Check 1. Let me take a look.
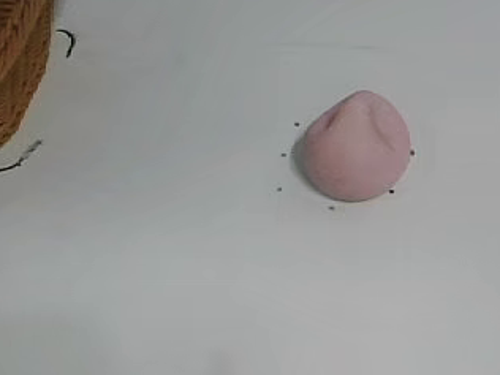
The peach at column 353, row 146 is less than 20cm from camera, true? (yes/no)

no

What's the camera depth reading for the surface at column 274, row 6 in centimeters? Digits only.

62.9

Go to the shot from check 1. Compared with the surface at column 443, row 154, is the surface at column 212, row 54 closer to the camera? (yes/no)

no

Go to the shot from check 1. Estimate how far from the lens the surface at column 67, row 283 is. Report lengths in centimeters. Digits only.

45.0

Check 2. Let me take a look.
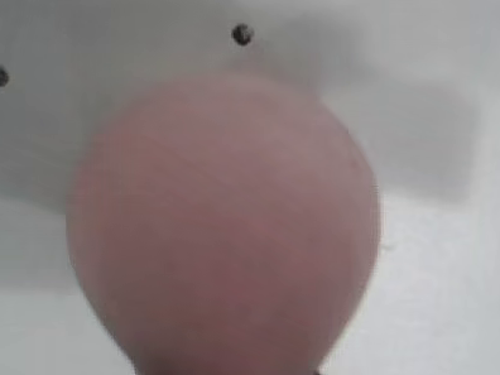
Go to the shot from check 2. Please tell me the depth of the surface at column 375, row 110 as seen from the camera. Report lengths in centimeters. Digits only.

13.3

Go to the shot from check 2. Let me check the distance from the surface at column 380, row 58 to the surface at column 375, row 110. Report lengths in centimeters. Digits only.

1.0

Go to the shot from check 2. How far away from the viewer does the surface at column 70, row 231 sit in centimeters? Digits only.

13.5

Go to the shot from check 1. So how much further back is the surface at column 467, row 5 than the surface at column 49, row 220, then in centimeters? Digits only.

12.8

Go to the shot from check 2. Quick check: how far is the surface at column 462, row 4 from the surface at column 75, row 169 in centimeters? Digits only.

8.3

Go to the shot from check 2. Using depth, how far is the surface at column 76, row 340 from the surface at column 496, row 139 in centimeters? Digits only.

10.0

